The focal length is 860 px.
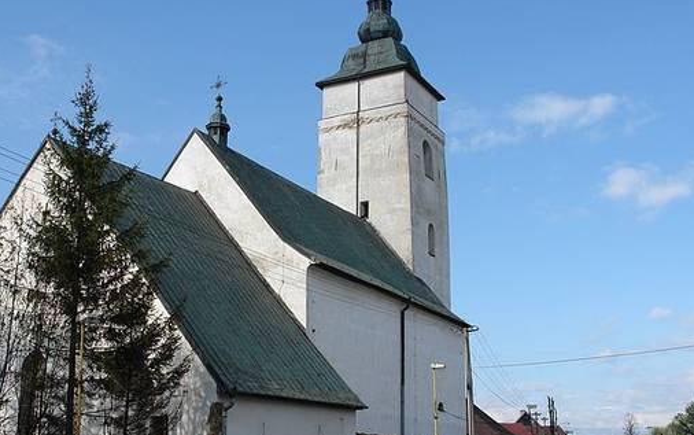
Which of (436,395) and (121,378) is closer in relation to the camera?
(121,378)

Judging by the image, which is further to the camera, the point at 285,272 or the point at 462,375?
the point at 462,375

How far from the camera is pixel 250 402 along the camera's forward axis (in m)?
20.9

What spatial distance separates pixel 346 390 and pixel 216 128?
12.6 m

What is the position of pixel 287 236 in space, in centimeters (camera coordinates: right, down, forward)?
(-190, 61, 2742)

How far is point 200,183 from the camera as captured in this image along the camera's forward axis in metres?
29.1

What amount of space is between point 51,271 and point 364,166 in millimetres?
21670

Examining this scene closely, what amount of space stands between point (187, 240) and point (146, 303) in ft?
21.6

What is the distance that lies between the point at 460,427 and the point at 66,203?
76.9ft

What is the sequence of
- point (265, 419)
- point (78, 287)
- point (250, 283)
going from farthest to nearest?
point (250, 283) → point (265, 419) → point (78, 287)

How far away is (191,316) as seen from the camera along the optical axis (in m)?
21.4

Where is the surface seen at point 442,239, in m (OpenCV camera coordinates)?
(4.39, 1.01, 39.94)

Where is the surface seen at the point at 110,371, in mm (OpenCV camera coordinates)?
(-5023, 3261, 18156)

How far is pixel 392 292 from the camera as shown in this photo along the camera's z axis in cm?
3112

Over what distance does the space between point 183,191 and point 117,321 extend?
34.3 feet

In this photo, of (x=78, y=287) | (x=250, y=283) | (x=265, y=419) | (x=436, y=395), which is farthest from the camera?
(x=436, y=395)

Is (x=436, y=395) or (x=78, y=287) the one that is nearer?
(x=78, y=287)

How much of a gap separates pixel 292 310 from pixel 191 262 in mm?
3956

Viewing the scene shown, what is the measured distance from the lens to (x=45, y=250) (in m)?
18.3

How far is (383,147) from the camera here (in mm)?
37914

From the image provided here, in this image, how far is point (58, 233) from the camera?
18042 millimetres

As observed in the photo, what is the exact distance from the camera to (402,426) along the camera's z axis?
31154mm

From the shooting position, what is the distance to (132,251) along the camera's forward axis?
1895 centimetres
